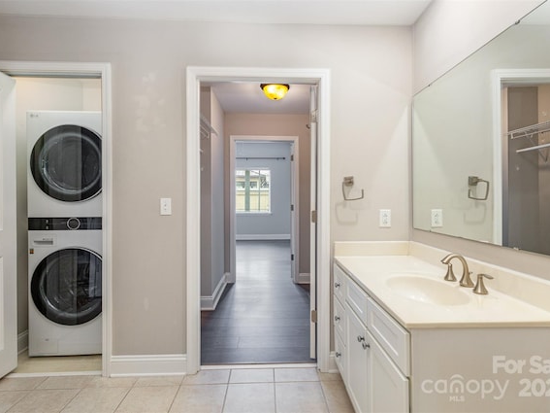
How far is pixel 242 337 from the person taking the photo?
2796 mm

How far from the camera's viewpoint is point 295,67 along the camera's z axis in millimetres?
2226

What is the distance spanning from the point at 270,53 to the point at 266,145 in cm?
672

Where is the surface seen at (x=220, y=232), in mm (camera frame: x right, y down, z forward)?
(-726, 352, 4292)

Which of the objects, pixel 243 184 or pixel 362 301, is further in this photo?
pixel 243 184

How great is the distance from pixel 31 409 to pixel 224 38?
260 cm

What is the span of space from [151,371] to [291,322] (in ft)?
4.49

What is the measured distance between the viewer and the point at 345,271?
6.20 feet

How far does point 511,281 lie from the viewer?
4.28 feet

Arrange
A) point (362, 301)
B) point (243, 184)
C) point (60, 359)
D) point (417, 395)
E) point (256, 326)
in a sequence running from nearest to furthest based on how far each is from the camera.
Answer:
point (417, 395) → point (362, 301) → point (60, 359) → point (256, 326) → point (243, 184)

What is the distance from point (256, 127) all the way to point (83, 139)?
2.58 m

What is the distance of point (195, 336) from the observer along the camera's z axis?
2.24 metres

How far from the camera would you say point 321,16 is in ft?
7.00

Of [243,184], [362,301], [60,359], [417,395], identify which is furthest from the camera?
[243,184]

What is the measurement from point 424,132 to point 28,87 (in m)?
3.18

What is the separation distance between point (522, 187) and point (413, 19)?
152cm

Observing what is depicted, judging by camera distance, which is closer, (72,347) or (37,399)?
(37,399)

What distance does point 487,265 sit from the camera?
145 cm

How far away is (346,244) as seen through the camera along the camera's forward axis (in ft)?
7.34

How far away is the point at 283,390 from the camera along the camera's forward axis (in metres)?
2.02

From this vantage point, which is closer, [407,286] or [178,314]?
[407,286]

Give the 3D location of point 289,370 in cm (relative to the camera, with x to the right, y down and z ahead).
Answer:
(11, 117, 226)

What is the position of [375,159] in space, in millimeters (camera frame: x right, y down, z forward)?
(723, -333, 2259)
